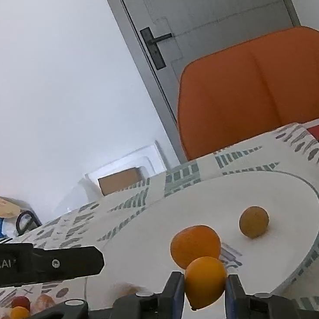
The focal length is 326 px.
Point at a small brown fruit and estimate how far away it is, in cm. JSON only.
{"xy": [253, 222], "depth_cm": 27.8}
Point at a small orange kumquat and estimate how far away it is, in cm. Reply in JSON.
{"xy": [204, 281], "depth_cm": 12.8}
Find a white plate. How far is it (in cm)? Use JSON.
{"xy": [285, 194], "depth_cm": 27.9}
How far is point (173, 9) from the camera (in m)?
1.44
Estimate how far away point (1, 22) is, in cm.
136.9
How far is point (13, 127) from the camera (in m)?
1.65
